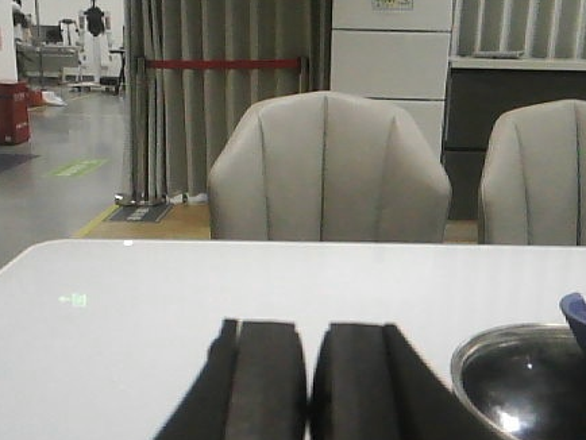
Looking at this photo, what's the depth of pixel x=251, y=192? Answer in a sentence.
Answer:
The camera is 1.332 m from pixel x=251, y=192.
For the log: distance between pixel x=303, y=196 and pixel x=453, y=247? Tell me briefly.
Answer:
Just about 0.524 m.
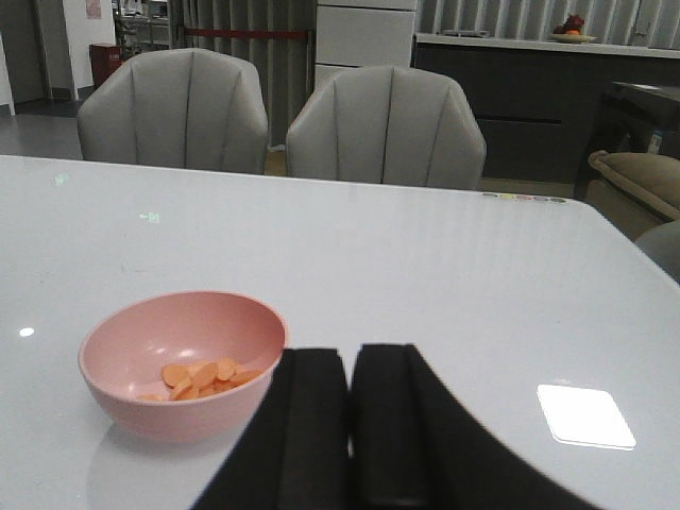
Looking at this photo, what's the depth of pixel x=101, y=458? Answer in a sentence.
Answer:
The camera is 0.330 m from pixel x=101, y=458.
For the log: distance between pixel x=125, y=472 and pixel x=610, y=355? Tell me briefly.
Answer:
Just about 0.403 m.
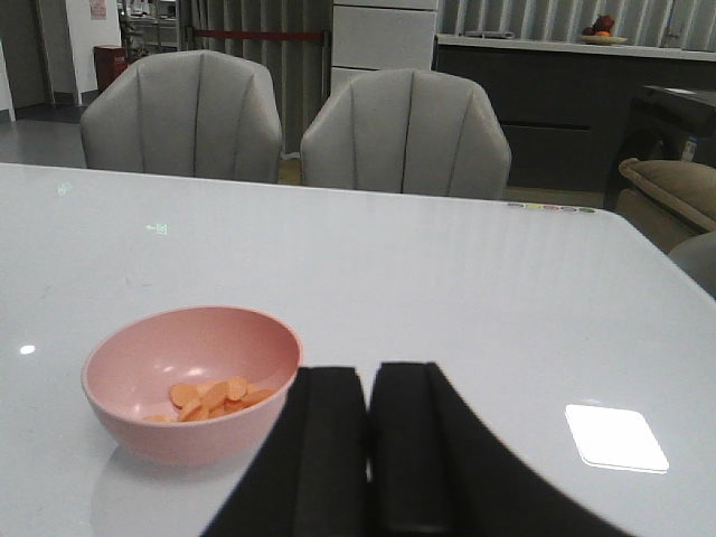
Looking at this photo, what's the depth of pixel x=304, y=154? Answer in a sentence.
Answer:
The camera is 1.241 m from pixel x=304, y=154.
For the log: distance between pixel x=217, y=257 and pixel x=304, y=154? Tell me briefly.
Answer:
Just about 0.645 m.
